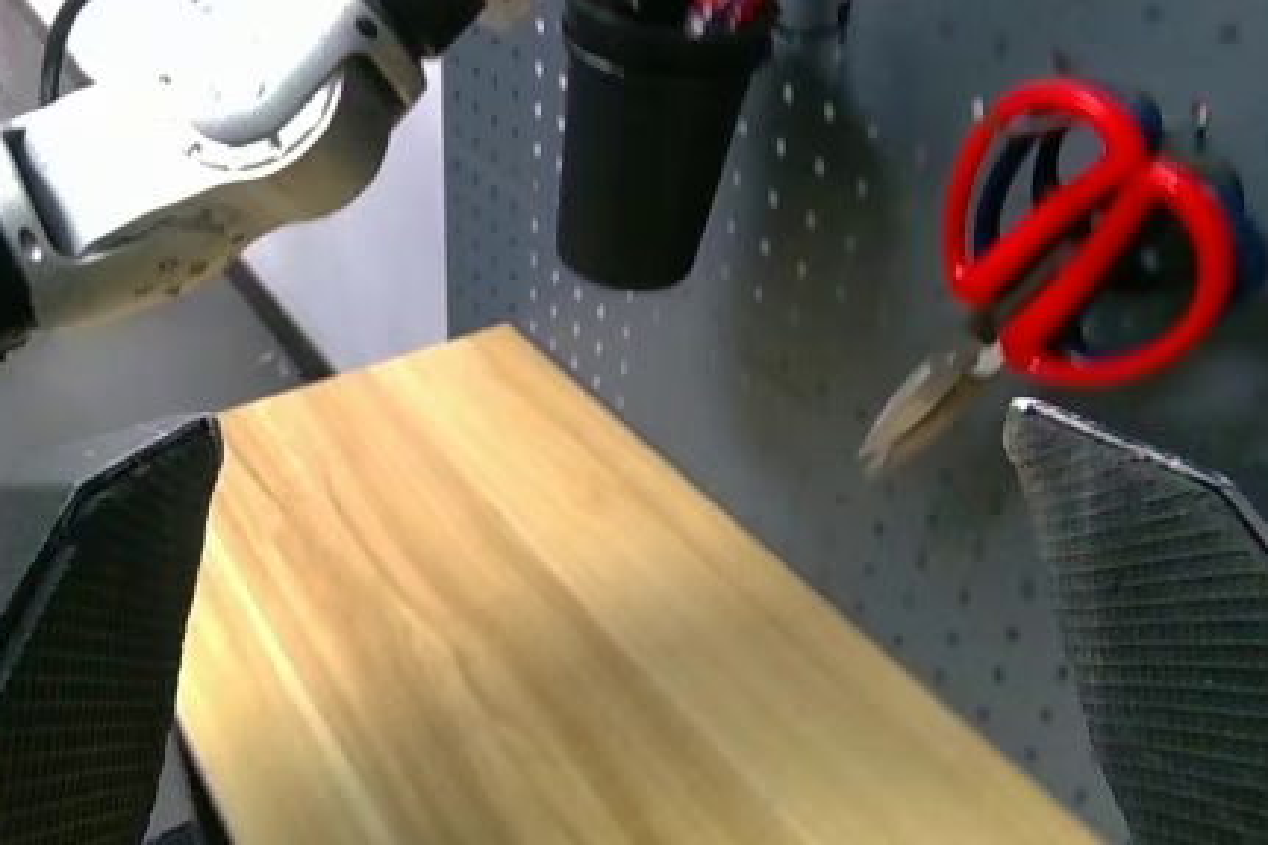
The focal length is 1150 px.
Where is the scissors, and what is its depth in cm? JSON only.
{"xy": [1031, 278], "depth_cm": 35.6}
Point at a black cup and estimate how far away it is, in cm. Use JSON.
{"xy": [631, 122], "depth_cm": 42.9}
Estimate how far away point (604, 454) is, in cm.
63.9
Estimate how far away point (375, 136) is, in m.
0.318
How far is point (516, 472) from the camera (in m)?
0.630
